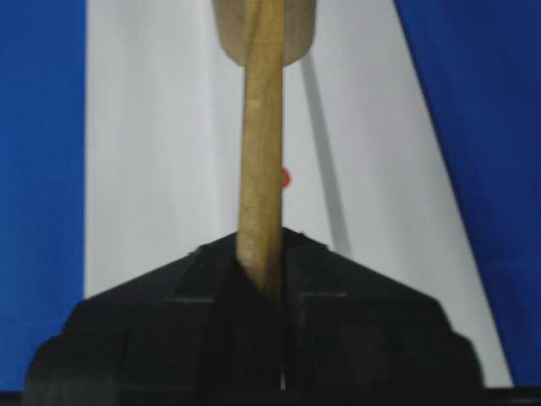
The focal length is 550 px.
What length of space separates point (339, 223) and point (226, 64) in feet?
0.454

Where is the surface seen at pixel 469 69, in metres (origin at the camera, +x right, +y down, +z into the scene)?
(0.147, -0.102, 0.398)

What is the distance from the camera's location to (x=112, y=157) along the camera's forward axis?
36.4 cm

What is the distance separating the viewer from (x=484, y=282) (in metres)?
0.329

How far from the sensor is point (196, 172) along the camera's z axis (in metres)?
0.359

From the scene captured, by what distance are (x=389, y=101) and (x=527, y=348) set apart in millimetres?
182

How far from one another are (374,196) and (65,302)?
20.0 centimetres

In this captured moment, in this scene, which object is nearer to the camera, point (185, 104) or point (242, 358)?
point (242, 358)

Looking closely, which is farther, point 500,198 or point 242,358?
point 500,198

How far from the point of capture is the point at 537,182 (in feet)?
1.166

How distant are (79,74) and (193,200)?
13.0 cm

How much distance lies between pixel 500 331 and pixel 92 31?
1.136ft

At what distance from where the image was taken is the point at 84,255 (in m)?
0.336

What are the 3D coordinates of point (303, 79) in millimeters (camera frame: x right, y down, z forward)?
(25, -90, 378)

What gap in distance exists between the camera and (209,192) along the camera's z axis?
0.353 m

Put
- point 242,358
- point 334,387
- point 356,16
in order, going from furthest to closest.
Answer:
1. point 356,16
2. point 242,358
3. point 334,387

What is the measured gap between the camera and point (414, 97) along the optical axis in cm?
38.6

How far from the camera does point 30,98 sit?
1.239ft

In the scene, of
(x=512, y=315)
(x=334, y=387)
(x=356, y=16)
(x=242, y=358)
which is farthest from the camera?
(x=356, y=16)

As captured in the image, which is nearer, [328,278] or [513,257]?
[328,278]

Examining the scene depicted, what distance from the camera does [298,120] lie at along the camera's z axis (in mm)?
371

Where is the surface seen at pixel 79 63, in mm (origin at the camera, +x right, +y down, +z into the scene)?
(-135, -105, 393)

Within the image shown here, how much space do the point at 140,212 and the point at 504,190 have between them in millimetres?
233
